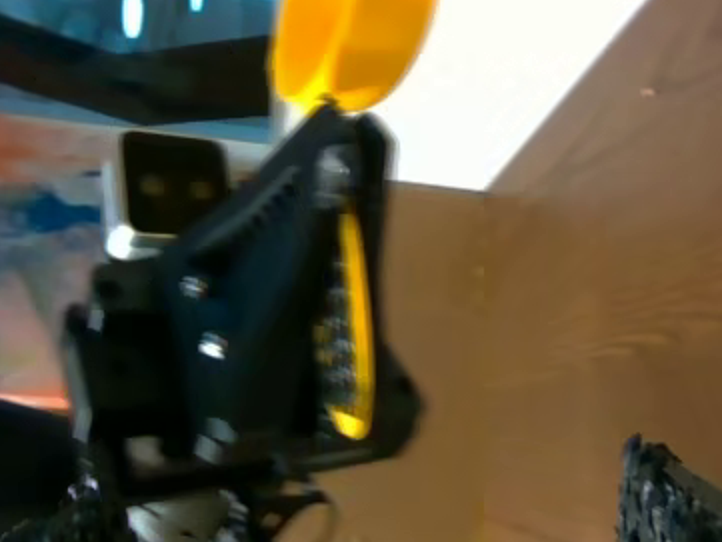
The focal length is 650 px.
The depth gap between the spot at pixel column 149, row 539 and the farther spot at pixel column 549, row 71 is 587 mm.
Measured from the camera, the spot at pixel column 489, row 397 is 1010 mm away.
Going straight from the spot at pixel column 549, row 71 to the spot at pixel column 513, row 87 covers 53 mm.
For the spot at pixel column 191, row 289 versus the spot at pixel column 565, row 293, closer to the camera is the spot at pixel column 191, row 289.
